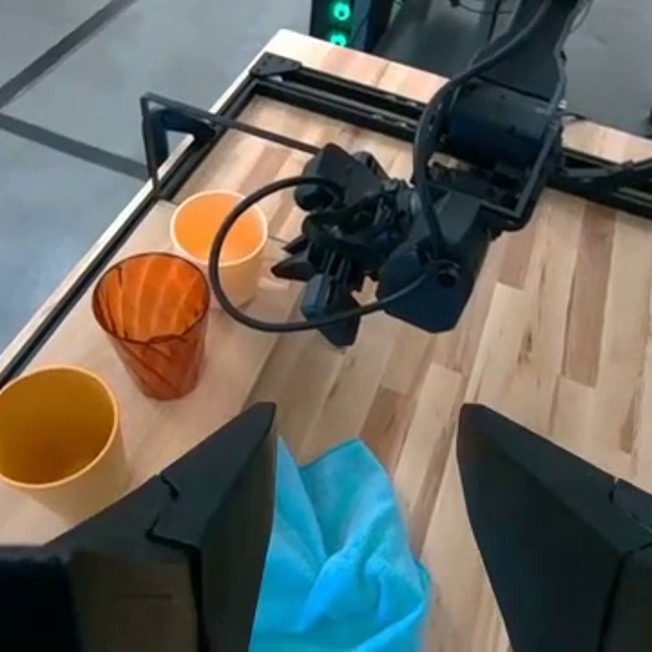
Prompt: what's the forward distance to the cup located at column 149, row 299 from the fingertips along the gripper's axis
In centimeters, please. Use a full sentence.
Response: Looking down the gripper's axis, the fingertips are behind the cup located at column 149, row 299 by 37.5 centimetres.

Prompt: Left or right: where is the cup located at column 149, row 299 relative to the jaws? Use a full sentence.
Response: Relative to the gripper, the cup located at column 149, row 299 is on the left.

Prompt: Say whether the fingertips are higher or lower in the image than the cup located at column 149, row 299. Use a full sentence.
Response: In the image, the fingertips appear lower than the cup located at column 149, row 299.

